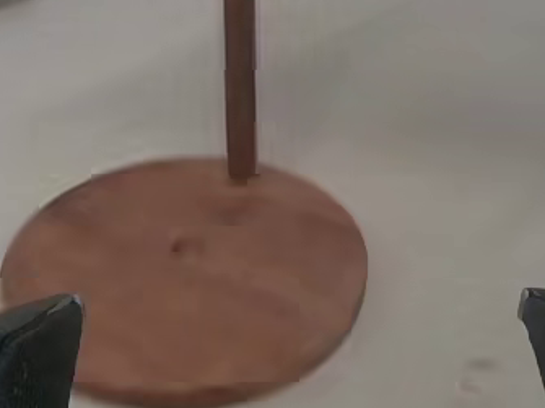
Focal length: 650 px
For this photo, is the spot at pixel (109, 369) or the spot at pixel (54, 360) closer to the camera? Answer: The spot at pixel (54, 360)
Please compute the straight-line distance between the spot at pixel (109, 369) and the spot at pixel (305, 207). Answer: 11.0 centimeters
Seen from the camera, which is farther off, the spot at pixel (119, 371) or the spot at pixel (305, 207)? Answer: The spot at pixel (305, 207)
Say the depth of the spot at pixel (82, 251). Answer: 24.3 centimeters
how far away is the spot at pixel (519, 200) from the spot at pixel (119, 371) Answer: 19.3 centimeters
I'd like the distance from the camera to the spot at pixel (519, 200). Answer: 29.3 centimeters
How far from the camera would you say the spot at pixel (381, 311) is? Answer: 23.2 centimeters
